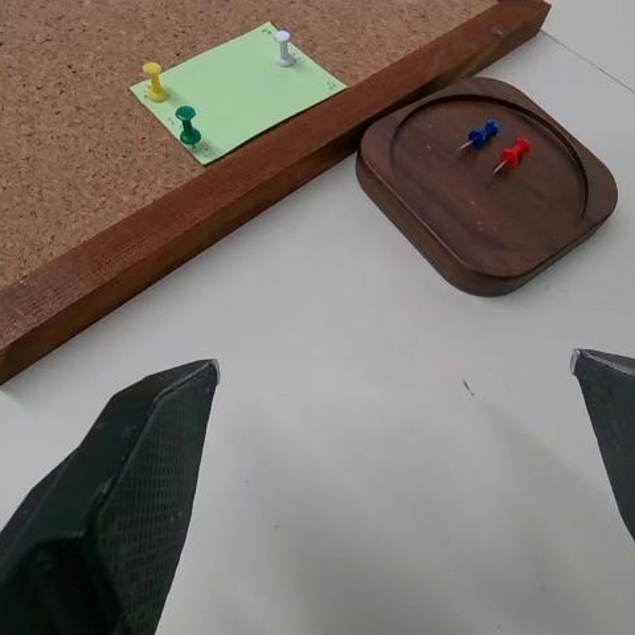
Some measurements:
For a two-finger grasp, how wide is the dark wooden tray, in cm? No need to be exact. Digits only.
9

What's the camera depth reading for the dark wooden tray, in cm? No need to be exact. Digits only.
19

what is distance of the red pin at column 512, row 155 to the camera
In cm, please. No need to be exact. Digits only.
21

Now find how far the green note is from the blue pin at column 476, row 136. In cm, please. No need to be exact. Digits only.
10

